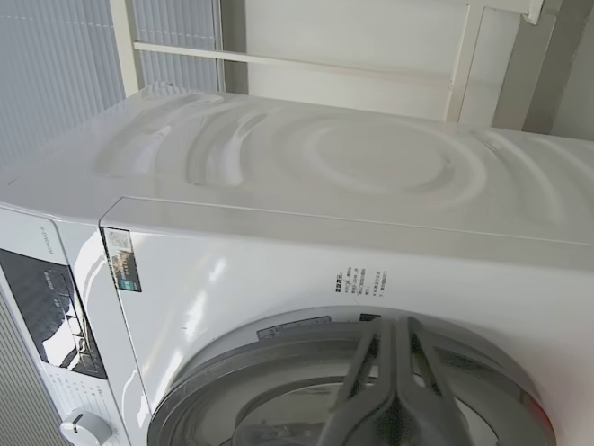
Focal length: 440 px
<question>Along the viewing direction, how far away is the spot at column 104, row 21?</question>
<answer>Approximately 4ft.</answer>
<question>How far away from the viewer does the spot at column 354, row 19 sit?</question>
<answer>Approximately 4ft.</answer>
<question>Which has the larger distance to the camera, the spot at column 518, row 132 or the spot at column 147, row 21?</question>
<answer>The spot at column 147, row 21.</answer>
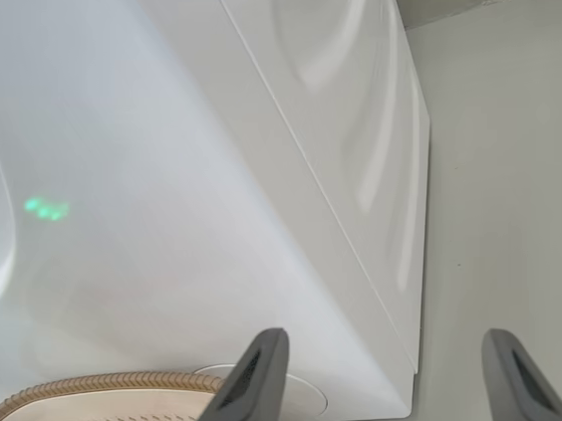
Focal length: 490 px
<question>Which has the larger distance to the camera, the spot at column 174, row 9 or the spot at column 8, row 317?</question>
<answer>The spot at column 8, row 317.</answer>
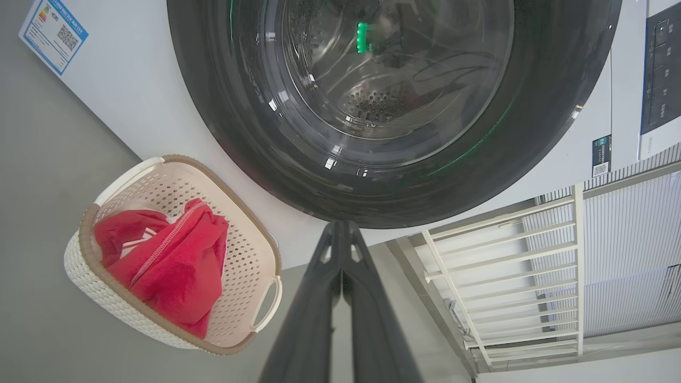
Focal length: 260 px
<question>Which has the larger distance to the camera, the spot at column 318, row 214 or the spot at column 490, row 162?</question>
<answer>The spot at column 318, row 214.</answer>
